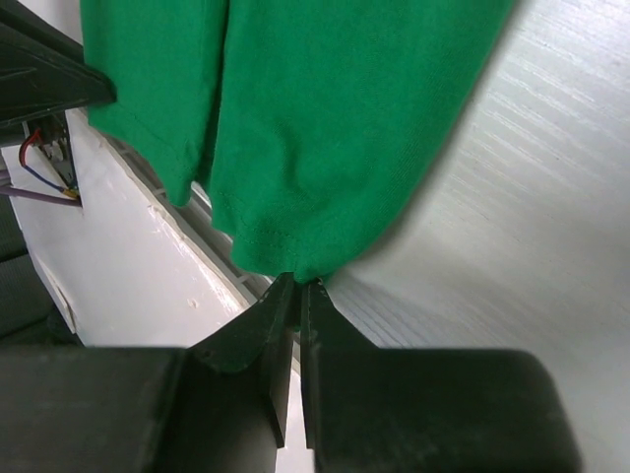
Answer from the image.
<question>Find out if point column 319, row 58 is farther than 2.1 inches from the camera
(Y/N)</question>
<answer>Y</answer>
<question>Depth to point column 64, row 302, please.</question>
<answer>approximately 27.1 inches</answer>
<question>Seen from the camera, which is farther off, point column 154, row 137 or point column 445, row 287?</question>
<answer>point column 154, row 137</answer>
<question>which is deeper point column 358, row 25 or point column 25, row 398</question>
<answer>point column 358, row 25</answer>
